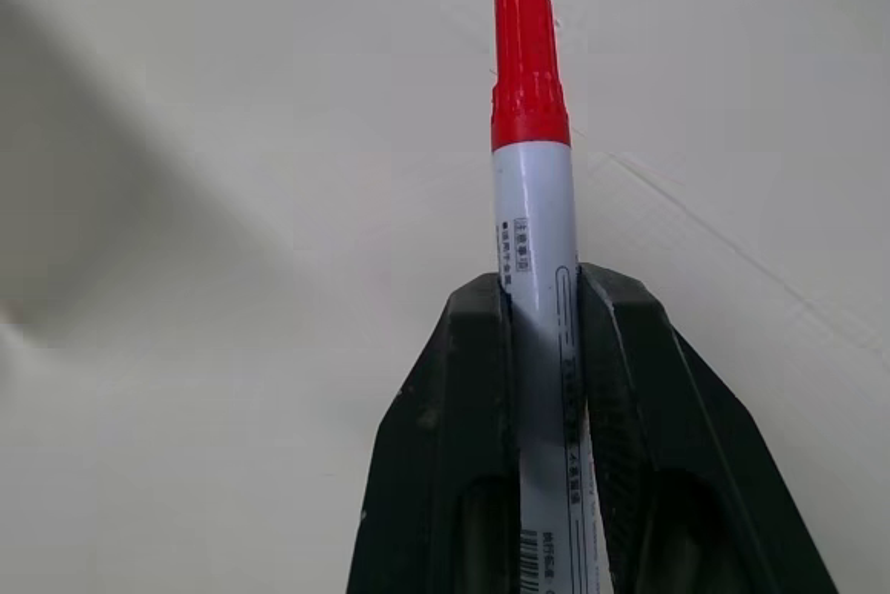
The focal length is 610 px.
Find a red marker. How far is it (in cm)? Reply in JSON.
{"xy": [528, 163], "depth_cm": 9.4}
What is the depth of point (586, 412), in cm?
8.9
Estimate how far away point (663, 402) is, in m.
0.065
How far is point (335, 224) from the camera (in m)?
0.182
